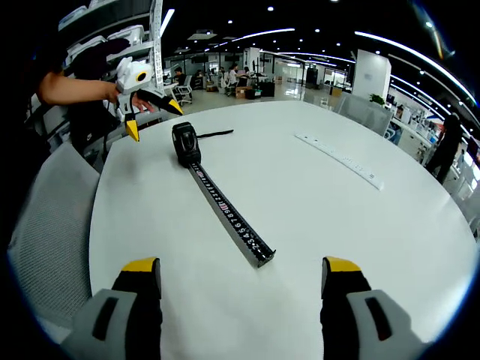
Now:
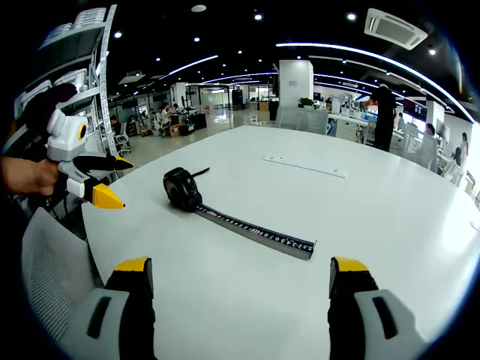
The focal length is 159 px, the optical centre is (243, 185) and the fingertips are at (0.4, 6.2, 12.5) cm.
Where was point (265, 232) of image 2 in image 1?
[232, 212]
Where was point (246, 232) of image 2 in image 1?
[215, 204]
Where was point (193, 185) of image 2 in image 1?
[190, 141]
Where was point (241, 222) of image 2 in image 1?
[218, 192]
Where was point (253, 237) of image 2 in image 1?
[218, 212]
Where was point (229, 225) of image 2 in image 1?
[205, 190]
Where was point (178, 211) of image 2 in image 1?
[176, 163]
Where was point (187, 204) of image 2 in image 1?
[184, 158]
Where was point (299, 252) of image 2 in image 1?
[250, 253]
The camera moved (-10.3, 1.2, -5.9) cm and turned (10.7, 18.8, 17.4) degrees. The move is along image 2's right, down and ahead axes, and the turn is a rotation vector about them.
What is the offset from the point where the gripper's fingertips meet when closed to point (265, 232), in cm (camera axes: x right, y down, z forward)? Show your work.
In image 1: (232, 212)
Lens distortion: small
Without the rotation = (232, 212) rotated by (-10.7, -18.8, -17.4) degrees = (190, 258)
Shift in x = 190 - 265 = -75 px
Pixels from centre = 190 - 243 = -53 px
Depth = (focal length * move right - pixels from centre * move ahead) / shift = (159 * (-10.3) - (-53) * (-5.9)) / (-75) = (-1637.7 - 312.7) / (-75) = -1950.4 / (-75) = 26.0 cm
Right of the camera ≈ 3.9 cm
Down from the camera ≈ 7.9 cm
Offset = (right, down, depth) - fingertips = (3.9, 7.9, 26.0) - (0.4, 6.2, 12.5) = (3.5, 1.7, 13.5) cm
Between the fingers? no
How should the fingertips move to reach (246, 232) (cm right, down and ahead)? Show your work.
In image 1: (215, 204)
Lens distortion: small
Without the rotation = (215, 204) rotated by (-10.7, -18.8, -17.4) degrees = (167, 257)
Shift in x = 167 - 246 = -79 px
Pixels from centre = 167 - 243 = -76 px
Depth = (focal length * move right - pixels from centre * move ahead) / shift = (159 * (-10.3) - (-76) * (-5.9)) / (-79) = (-1637.7 - 448.4) / (-79) = -2086.1 / (-79) = 26.4 cm
Right of the camera ≈ 0.6 cm
Down from the camera ≈ 8.0 cm
Offset = (right, down, depth) - fingertips = (0.6, 8.0, 26.4) - (0.4, 6.2, 12.5) = (0.2, 1.8, 13.9) cm
Between the fingers? no
